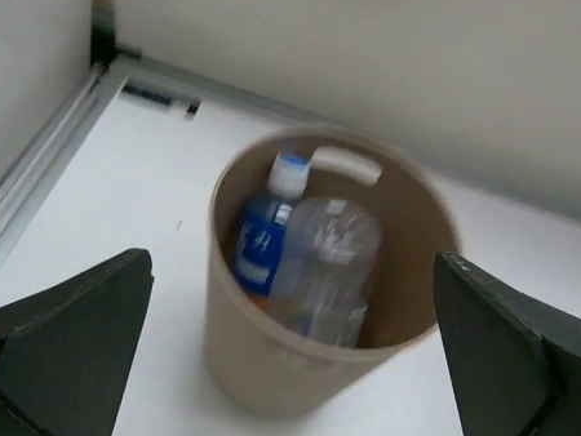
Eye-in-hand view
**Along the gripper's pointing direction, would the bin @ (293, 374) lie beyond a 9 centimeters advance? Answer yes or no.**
No.

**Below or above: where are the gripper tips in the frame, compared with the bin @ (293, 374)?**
Above.

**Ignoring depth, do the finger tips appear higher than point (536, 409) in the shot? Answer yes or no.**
Yes.

